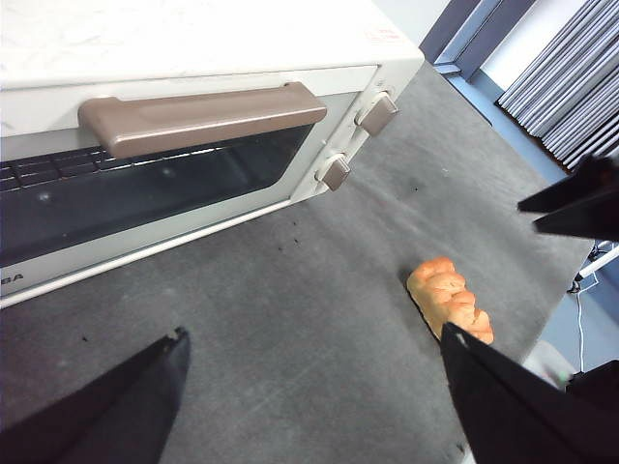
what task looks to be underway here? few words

probably putting bread in a toy oven

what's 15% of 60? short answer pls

it's 9

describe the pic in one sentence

A white oven-like appliance with a brown handle and two knobs sits on a dark grey surface near a golden braided loaf, with blurry black gripper parts in the foreground.

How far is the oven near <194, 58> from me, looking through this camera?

The camera sees the oven near <194, 58> at a depth of 8.6 in.

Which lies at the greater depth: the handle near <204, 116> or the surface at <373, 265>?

Comparing how far the handle near <204, 116> and the surface at <373, 265> are from the camera, the farther is the surface at <373, 265>.

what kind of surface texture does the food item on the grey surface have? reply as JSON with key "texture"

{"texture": "braided"}

